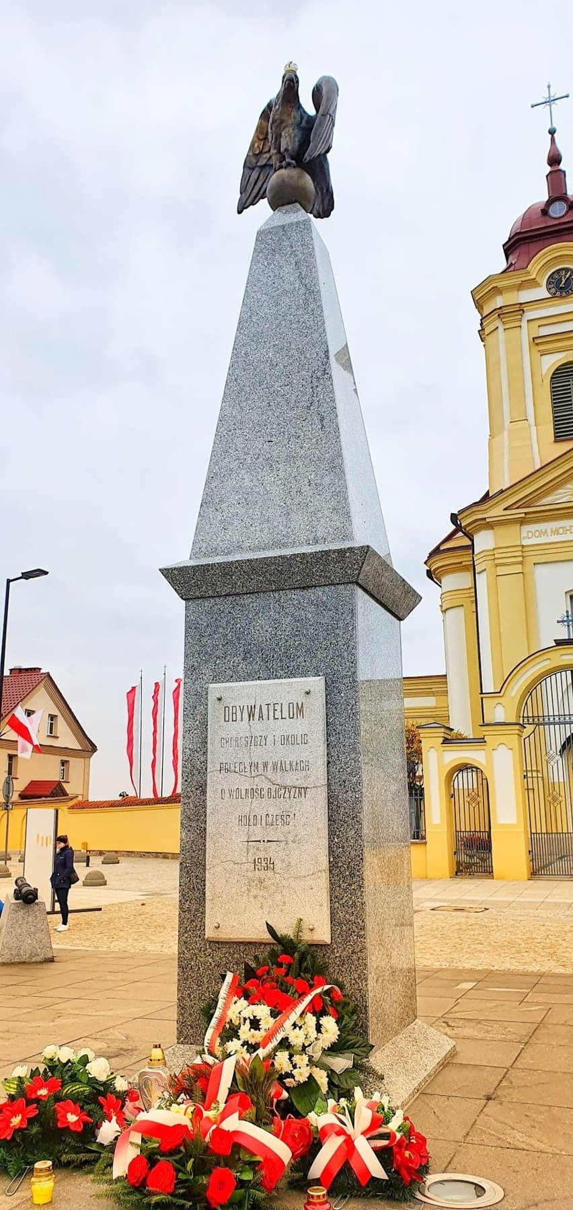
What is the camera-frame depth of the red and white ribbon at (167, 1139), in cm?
333.6
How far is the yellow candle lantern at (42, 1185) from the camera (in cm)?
331.8
